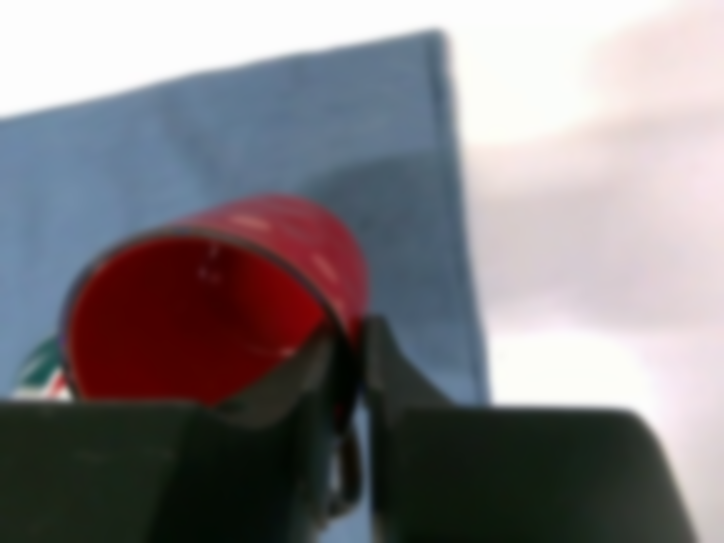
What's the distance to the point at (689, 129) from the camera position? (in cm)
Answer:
The depth is 20.5 cm.
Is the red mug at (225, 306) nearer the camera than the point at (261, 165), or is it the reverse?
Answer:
The nearer one is the red mug at (225, 306).
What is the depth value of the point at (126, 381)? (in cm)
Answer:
14.5 cm from the camera.
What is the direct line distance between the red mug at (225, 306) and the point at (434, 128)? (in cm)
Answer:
That's roughly 13.2 cm.
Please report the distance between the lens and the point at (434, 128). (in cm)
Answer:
Roughly 22.3 cm.
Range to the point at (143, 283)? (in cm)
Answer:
Maybe 15.1 cm.
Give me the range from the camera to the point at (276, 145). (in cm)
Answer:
23.8 cm or so.
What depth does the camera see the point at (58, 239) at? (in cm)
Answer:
It's roughly 27.3 cm from the lens.
